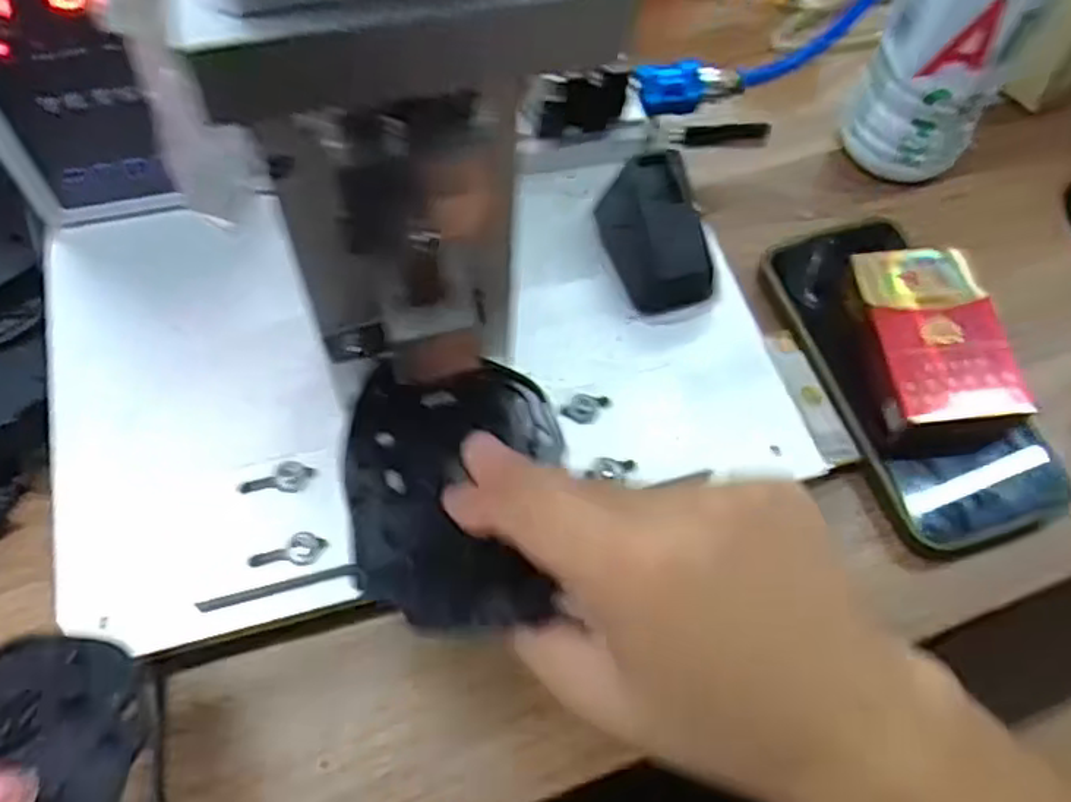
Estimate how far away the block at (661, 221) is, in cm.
38.7
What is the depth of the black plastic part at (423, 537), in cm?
28.6
